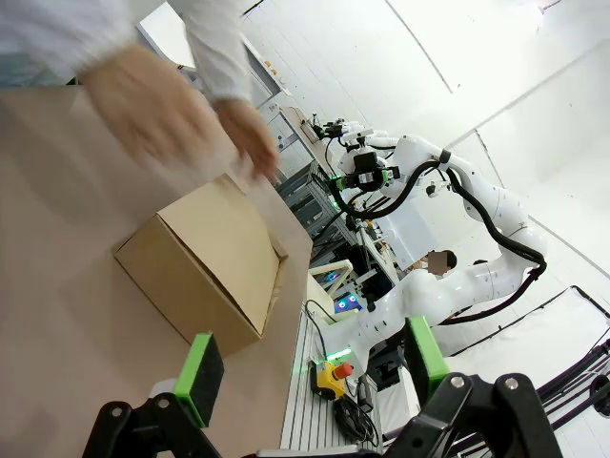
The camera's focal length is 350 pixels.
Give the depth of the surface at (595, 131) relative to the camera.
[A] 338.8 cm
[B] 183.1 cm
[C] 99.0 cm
[A] 338.8 cm
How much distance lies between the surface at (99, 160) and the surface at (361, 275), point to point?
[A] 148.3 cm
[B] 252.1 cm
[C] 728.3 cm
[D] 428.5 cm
[B] 252.1 cm
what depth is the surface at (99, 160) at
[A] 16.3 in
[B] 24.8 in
[A] 16.3 in
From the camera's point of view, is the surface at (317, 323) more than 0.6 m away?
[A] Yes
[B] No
[A] Yes
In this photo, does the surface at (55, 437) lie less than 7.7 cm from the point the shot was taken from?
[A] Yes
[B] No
[B] No
